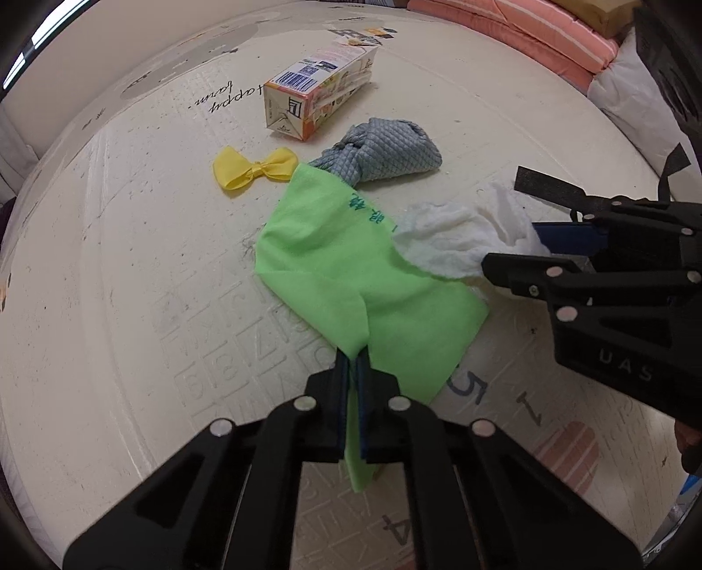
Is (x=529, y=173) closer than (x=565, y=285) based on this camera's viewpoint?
No

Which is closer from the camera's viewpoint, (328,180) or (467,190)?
(328,180)

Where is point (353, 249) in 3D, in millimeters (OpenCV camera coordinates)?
(1, -19, 142)

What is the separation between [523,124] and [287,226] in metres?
0.26

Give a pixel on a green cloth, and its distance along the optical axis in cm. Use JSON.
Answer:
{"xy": [351, 262], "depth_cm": 14.0}

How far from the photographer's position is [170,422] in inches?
4.37

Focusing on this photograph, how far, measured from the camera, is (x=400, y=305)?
0.13m

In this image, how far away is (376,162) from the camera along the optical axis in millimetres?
146

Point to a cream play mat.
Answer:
(109,262)

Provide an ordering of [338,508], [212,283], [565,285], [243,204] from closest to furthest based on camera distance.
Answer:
1. [565,285]
2. [338,508]
3. [212,283]
4. [243,204]

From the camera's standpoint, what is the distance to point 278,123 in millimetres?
174

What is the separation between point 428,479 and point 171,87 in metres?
0.48

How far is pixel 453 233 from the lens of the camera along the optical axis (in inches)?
5.29

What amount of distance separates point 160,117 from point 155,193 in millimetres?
154

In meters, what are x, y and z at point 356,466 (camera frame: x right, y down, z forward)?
(0.001, 0.081, 0.101)

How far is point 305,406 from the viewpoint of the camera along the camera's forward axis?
0.07 m

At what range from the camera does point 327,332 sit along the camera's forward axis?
0.12 metres

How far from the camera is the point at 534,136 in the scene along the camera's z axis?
19.5cm

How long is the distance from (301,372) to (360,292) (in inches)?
1.92
